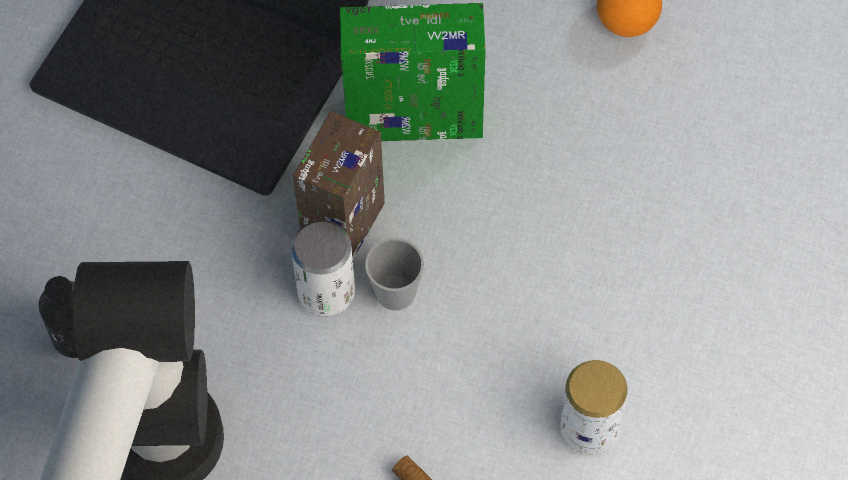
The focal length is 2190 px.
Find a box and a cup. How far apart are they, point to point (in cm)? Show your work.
Box: at (415, 69), depth ≈ 244.7 cm
Cup: at (395, 272), depth ≈ 251.2 cm
Difference in the image plane ≈ 22.9 cm
Depth difference = 251.2 - 244.7 = 6.5 cm
Straight-line distance = sqrt(difference in the image plane^2 + depth difference^2) = sqrt(22.9^2 + 6.5^2) = 23.8 cm
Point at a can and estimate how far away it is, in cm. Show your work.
Location: (323, 268)
Edge pixels: (294, 272), (352, 264)
Size in the image = sqrt((352 - 294)^2 + (272 - 264)^2) = 59 px
Actual size ≈ 6.5 cm
Depth = focal length * actual size / size in the image = 2190 * 6.5 / 59 = 241.3 cm
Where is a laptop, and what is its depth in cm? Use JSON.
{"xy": [202, 77], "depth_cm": 262.3}
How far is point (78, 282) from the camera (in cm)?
216.9
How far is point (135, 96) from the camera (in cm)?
261.3
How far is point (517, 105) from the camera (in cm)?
261.7
